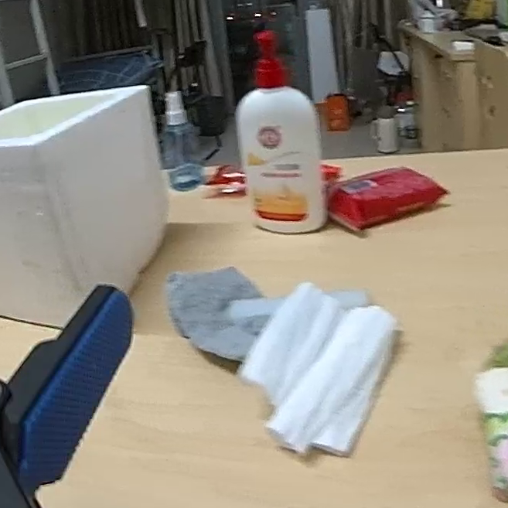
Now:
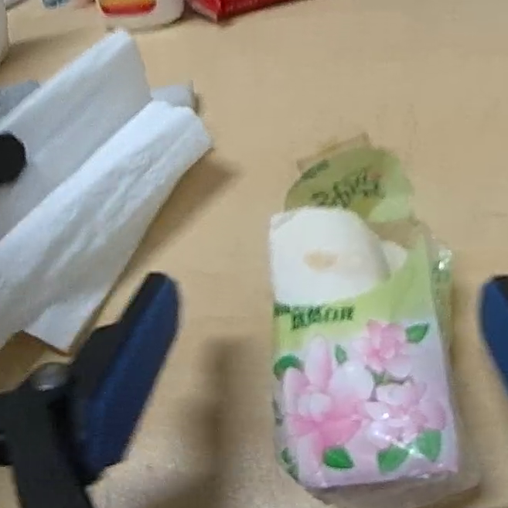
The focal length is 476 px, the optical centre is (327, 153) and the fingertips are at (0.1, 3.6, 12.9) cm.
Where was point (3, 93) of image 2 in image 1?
[209, 275]
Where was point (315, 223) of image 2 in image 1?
[501, 375]
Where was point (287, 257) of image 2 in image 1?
[491, 391]
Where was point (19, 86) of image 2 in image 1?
[221, 272]
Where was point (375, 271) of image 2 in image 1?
out of view
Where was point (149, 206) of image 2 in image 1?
[372, 366]
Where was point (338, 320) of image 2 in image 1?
out of view
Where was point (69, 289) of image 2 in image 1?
[337, 416]
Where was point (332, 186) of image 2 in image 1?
[504, 357]
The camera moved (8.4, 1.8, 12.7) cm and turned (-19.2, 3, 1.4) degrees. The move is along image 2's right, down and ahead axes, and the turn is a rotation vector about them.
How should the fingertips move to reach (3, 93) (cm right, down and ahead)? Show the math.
In image 1: (209, 275)
Lens distortion: too large to triangulate
Depth by eye ≈ 23.5 cm
Right of the camera ≈ -19.5 cm
Down from the camera ≈ -3.6 cm
Offset = (right, down, depth) − fingertips = (-19.5, -3.6, 23.5) − (0.1, 3.6, 12.9) = (-19.6, -7.2, 10.6) cm
Between the fingers? no
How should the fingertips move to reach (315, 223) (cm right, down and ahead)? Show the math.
In image 1: (501, 375)
Lens distortion: too large to triangulate
Depth by eye ≈ 12.4 cm
Right of the camera = (x − centre x) × depth ÷ focal length = (315 − 327) × 12.4 ÷ 476 = -0.3 cm
Down from the camera = (y − centre y) × depth ÷ focal length = (223 − 153) × 12.4 ÷ 476 = 1.8 cm
Offset = (right, down, depth) − fingertips = (-0.3, 1.8, 12.4) − (0.1, 3.6, 12.9) = (-0.4, -1.8, -0.5) cm
Between the fingers? no
